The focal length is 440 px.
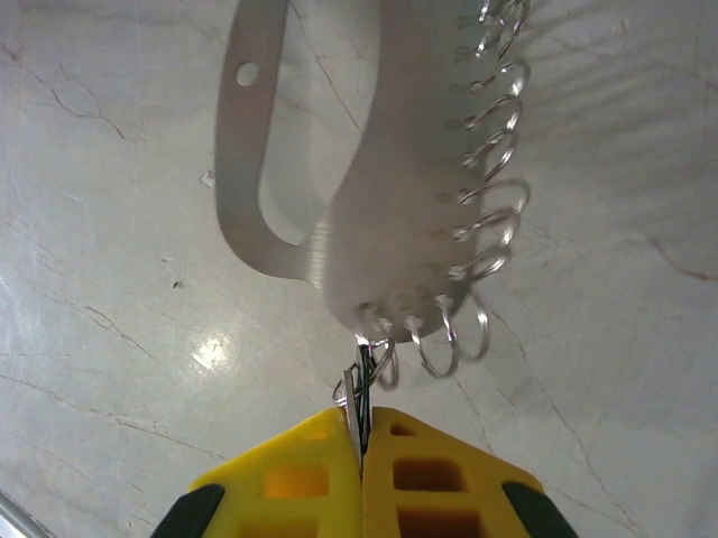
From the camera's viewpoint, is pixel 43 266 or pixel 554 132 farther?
pixel 43 266

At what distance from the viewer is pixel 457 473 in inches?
2.67

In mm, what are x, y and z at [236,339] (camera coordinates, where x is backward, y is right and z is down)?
(-160, -43, 25)

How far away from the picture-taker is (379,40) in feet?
0.46

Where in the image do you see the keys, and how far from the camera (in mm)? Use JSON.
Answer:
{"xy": [359, 391], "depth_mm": 89}

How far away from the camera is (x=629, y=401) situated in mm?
140

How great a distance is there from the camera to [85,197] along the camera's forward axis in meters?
0.16

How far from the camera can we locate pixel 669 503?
14.2cm

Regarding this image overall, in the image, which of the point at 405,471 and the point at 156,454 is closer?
the point at 405,471

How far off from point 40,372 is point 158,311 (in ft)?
0.20

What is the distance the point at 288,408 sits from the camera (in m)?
0.16

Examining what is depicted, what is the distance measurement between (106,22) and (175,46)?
28 mm

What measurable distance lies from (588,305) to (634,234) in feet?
0.08

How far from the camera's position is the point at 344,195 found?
14.7 centimetres

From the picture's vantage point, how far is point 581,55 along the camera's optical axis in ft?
0.43

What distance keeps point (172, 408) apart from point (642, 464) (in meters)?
0.17

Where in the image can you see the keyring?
(411, 224)

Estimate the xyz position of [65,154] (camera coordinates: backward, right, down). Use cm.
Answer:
(-16.3, -10.7, -4.4)

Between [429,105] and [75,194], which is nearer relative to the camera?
[429,105]
